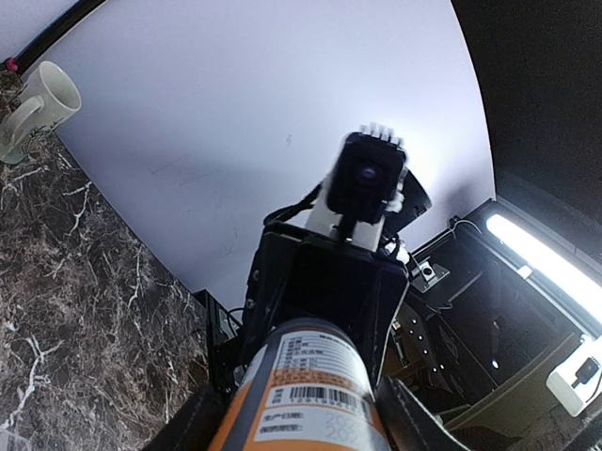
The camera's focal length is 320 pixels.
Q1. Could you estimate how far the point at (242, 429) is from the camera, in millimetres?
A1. 64 millimetres.

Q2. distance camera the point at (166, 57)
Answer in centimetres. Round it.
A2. Somewhere near 56 centimetres.

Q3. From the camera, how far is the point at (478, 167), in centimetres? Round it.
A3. Its depth is about 86 centimetres.

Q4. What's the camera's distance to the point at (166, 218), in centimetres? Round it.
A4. Depth: 72 centimetres.

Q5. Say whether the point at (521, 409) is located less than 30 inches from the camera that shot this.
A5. nope

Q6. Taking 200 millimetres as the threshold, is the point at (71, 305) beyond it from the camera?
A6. yep

